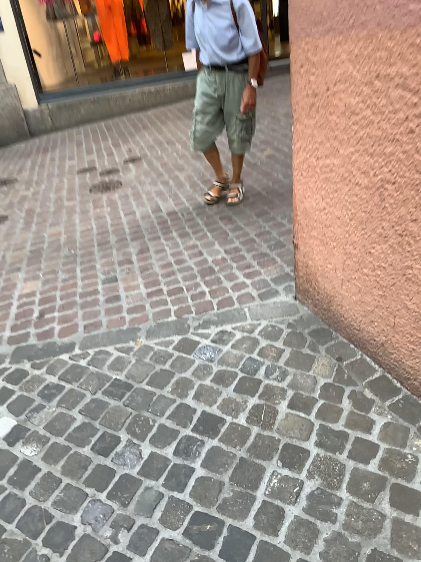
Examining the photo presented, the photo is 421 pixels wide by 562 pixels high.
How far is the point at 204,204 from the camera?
3.54 meters

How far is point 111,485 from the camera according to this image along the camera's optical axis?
1521mm

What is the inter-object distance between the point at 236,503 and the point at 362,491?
1.21 ft

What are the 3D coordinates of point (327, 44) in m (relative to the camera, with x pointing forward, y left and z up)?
(1.49, -0.37, 0.73)

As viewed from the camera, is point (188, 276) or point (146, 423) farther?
point (188, 276)

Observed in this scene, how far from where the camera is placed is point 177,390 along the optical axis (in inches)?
72.2

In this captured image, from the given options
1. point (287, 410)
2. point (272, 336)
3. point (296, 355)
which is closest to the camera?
point (287, 410)

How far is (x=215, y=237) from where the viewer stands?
2986 millimetres

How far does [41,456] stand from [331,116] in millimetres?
1550

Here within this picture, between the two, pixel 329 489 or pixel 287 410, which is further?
pixel 287 410

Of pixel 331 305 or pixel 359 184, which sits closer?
pixel 359 184

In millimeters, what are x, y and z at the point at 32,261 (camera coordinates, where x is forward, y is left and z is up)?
(3178, 1200, 93)

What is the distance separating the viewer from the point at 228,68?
2912mm

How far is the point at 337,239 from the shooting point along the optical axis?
175cm

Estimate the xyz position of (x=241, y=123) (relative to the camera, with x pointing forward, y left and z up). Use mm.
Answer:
(3023, -205, 981)

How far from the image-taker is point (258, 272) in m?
2.49

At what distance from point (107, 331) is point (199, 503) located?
1040 mm

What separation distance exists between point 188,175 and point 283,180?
99 centimetres

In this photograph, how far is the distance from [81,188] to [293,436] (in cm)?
369

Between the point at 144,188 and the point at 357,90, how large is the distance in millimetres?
2952

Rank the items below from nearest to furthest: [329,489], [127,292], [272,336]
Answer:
[329,489]
[272,336]
[127,292]

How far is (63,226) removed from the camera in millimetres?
3703

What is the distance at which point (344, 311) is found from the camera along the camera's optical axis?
6.11 feet
